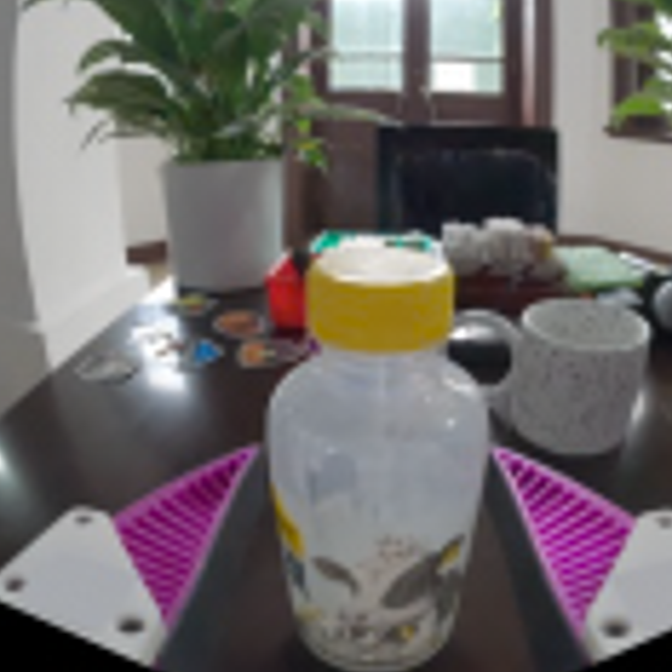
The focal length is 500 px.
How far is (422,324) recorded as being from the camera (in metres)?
0.123

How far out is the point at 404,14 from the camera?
3030 millimetres

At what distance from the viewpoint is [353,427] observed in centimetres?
12.7

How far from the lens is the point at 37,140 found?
3.390 feet

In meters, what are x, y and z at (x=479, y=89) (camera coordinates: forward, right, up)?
(3.182, 1.024, 1.747)

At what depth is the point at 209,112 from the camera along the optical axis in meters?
0.549

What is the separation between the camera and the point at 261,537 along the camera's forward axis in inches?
10.06

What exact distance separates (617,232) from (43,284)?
340.2cm

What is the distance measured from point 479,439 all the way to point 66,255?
4.521 ft

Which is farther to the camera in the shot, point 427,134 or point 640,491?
point 427,134

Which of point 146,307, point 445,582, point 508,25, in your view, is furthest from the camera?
point 508,25

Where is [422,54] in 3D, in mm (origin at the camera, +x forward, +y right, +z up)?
(3141, 601, 1987)

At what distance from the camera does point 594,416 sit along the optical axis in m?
0.285

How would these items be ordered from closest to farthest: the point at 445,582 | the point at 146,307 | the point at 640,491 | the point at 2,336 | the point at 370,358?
the point at 370,358
the point at 445,582
the point at 640,491
the point at 146,307
the point at 2,336

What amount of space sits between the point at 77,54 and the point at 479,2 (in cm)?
299.8

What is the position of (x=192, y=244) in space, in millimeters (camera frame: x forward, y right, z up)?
(597, -179, 109)

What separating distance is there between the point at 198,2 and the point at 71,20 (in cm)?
88.9

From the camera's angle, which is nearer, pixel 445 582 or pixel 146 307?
pixel 445 582

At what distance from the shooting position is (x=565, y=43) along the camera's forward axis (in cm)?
262.5

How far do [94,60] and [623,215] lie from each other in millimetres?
3403

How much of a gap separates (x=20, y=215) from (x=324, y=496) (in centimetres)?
123.2

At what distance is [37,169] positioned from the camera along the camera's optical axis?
1.058 meters

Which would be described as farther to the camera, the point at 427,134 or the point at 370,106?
the point at 370,106
